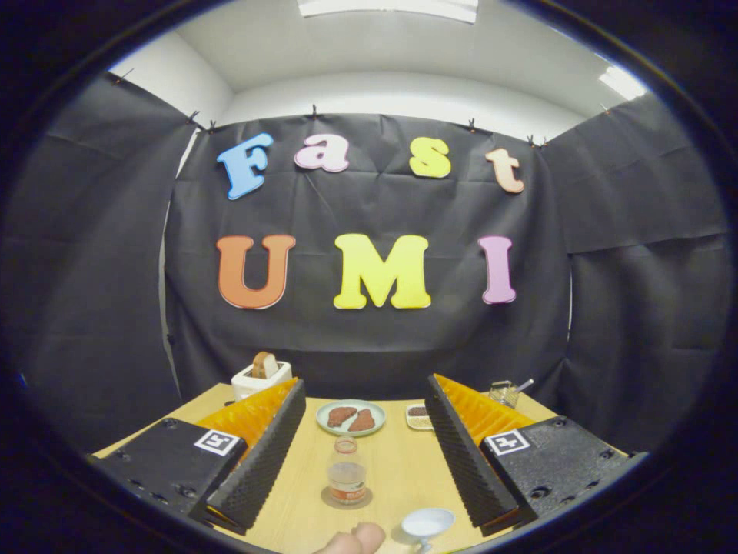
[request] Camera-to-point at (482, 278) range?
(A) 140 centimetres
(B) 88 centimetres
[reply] B
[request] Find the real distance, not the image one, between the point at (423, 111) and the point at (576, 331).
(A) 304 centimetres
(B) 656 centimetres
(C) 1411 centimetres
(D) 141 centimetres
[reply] D
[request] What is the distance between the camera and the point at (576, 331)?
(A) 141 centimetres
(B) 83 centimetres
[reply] B
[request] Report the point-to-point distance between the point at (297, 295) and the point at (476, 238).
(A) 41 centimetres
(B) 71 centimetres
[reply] B
